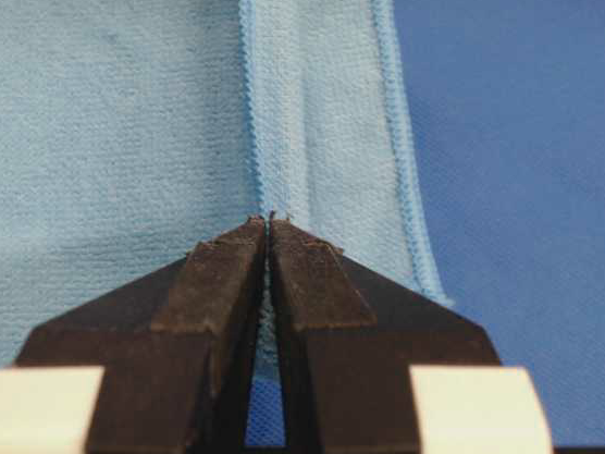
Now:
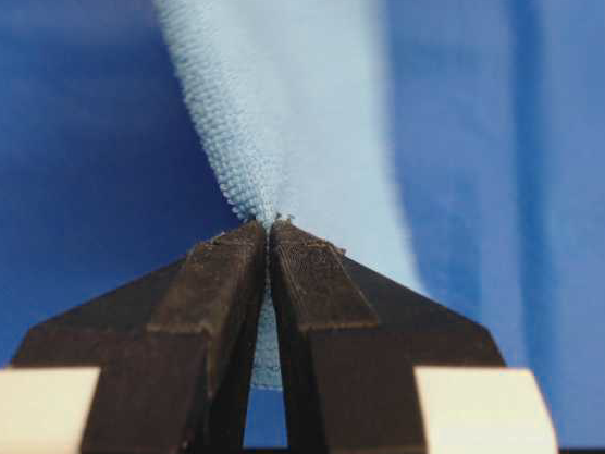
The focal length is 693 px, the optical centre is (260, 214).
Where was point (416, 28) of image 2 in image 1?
out of view
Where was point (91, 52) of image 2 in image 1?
out of view
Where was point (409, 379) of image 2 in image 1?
on the gripper
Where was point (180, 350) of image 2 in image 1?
on the gripper
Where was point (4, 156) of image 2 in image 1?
out of view
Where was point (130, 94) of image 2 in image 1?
out of view
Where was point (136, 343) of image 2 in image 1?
on the gripper
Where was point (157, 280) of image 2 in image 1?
on the gripper
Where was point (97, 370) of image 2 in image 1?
on the gripper
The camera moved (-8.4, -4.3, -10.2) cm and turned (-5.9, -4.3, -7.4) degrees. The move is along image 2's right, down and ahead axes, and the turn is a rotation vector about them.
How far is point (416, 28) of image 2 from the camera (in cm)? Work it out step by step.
Same point in image 1: out of view, so can't triangulate
Depth by eye ≈ 30.3 cm
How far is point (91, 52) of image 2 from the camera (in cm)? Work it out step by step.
Same point in image 1: out of view, so can't triangulate
Depth by eye ≈ 30.8 cm
